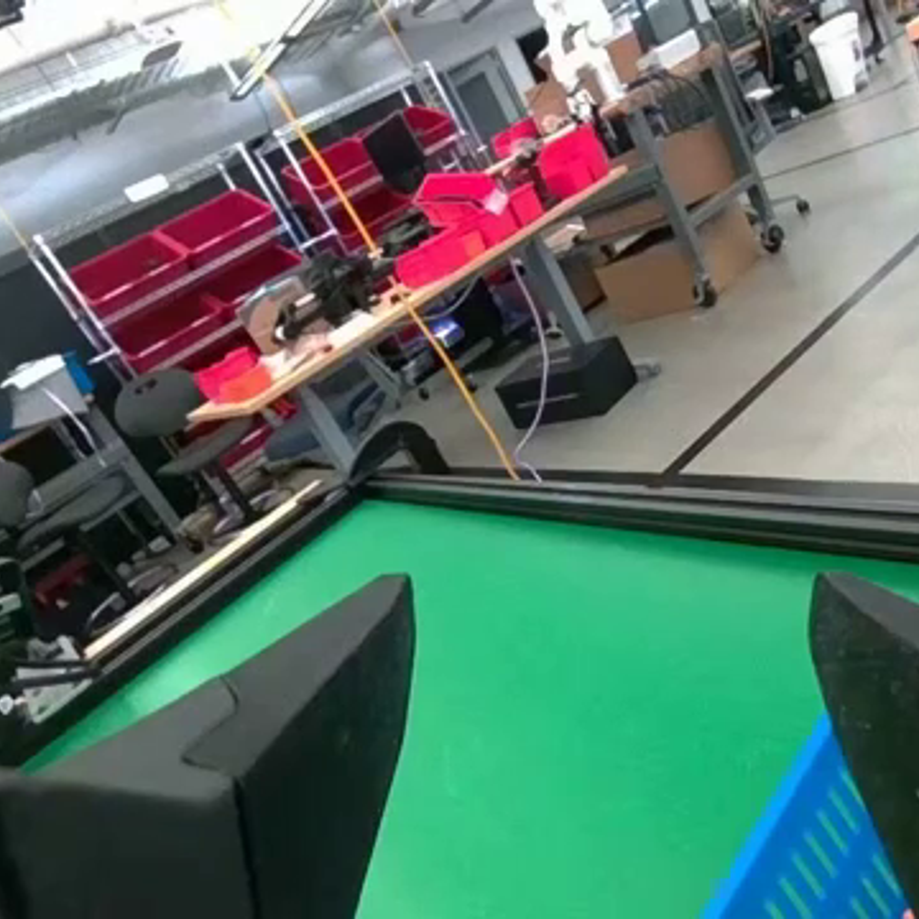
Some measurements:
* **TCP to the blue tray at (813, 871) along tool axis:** 5.6 centimeters
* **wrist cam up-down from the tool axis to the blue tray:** down: 10.7 centimeters
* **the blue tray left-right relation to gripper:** right
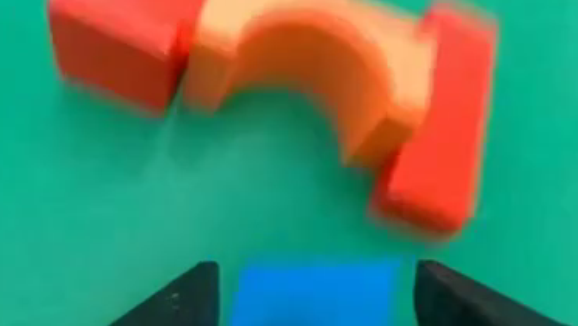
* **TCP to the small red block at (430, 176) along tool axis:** 3.0 centimeters
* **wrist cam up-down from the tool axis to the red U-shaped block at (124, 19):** up: 5.6 centimeters
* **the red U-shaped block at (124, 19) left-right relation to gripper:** left
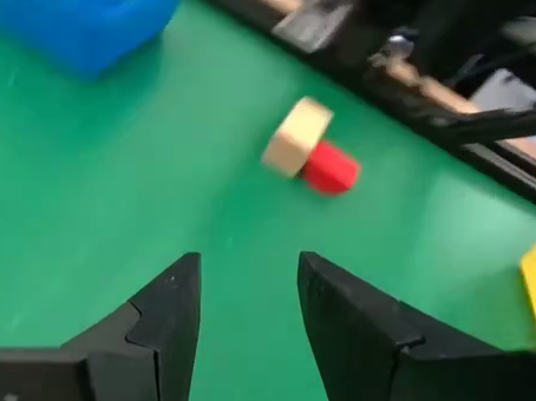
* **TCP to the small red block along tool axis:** 17.3 centimeters
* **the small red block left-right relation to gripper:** right
